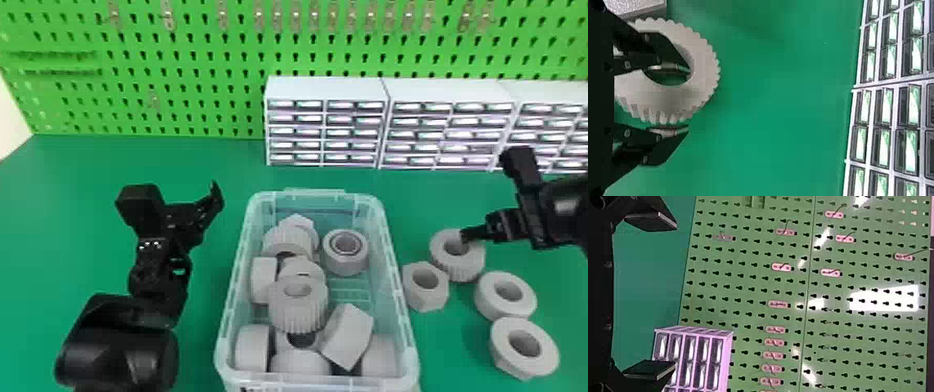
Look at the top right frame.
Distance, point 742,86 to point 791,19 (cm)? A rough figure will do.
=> It comes to 18 cm.
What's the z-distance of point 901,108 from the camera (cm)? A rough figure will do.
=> The camera is 32 cm from point 901,108.
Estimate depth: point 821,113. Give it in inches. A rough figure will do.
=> Point 821,113 sits about 14 in away.
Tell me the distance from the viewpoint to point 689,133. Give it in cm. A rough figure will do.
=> Roughly 24 cm from the viewpoint.
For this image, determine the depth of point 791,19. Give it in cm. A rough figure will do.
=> 34 cm, roughly.
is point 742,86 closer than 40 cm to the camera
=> yes
